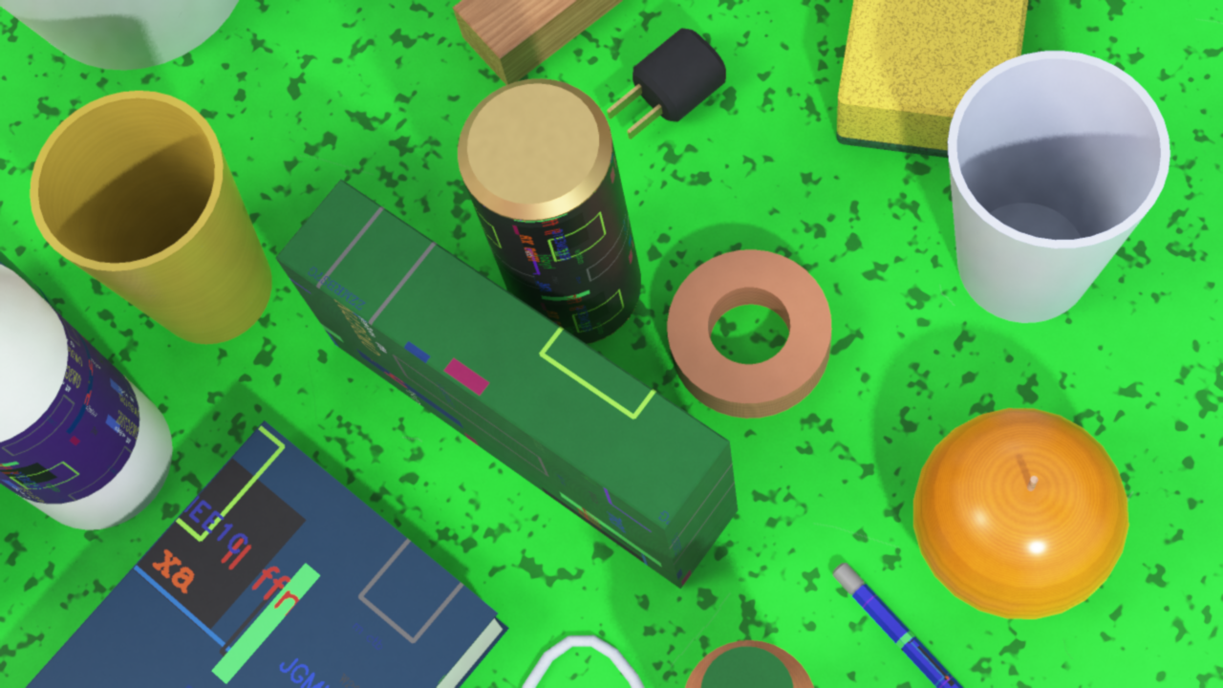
Tell me the distance from the viewpoint to the point at x=594, y=342. Tell me briefly.

75.2 cm.

Which would the camera see as farther away: the box @ x=515, y=382 or the plug @ x=674, y=78? Tell me briefly.

The plug, by depth.

Less than 200 cm from the camera: is that where the cup @ x=1050, y=179 is? Yes or no?

yes

Camera-to-point at x=638, y=224 range? Tell me briefly.

Estimated at 76.8 cm.

From this vantage point, how far off is the point at x=685, y=555? Tell me briefly.

68.4 cm or so.

I want to know how far the point at x=871, y=101 is from the camera. Tell me briefly.

Roughly 73.3 cm.

